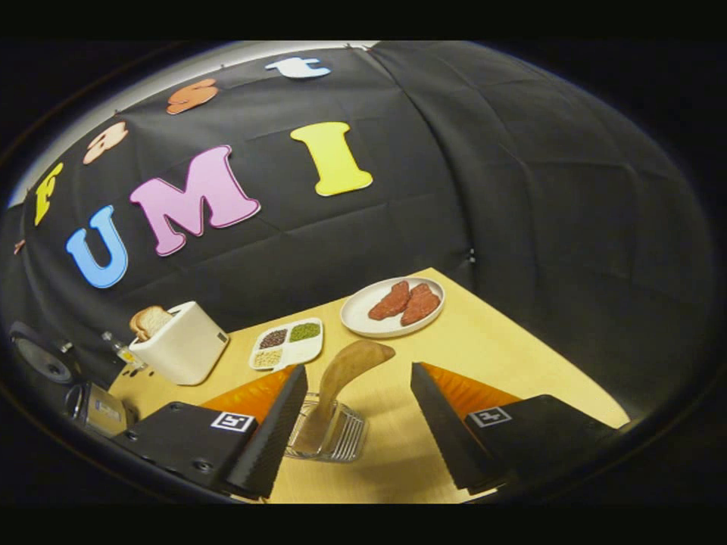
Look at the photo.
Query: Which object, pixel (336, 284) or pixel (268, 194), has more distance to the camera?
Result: pixel (336, 284)
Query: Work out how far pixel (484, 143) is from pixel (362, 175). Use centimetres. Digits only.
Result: 41.0
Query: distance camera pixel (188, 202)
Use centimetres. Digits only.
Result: 51.8
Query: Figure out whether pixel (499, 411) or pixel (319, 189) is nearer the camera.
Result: pixel (499, 411)
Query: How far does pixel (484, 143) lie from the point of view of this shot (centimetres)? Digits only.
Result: 58.0
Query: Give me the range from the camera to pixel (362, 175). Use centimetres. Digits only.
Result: 63.0
